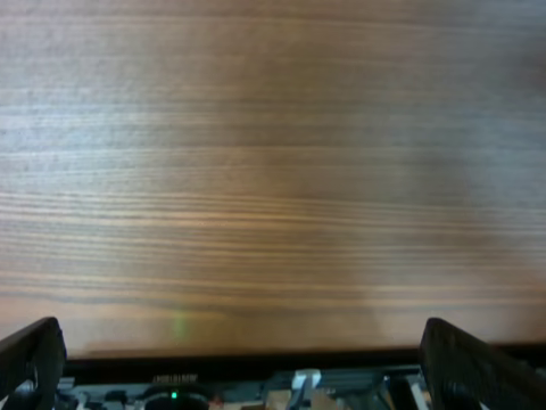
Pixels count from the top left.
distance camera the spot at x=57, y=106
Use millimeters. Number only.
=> 166
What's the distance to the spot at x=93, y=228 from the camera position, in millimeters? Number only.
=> 226
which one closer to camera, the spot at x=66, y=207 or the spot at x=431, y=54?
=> spot at x=431, y=54
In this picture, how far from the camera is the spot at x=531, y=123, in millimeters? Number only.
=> 210
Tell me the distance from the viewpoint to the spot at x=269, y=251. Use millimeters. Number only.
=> 264
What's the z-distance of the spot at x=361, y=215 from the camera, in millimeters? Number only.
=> 248
